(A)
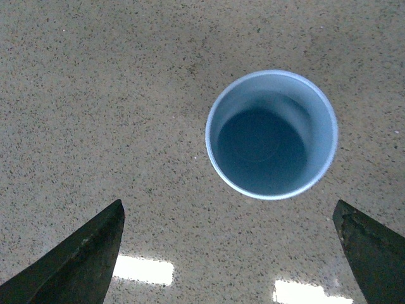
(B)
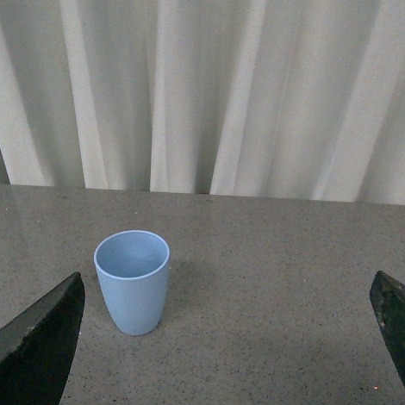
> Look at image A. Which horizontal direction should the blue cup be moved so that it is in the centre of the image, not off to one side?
left
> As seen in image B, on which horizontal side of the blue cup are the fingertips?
right
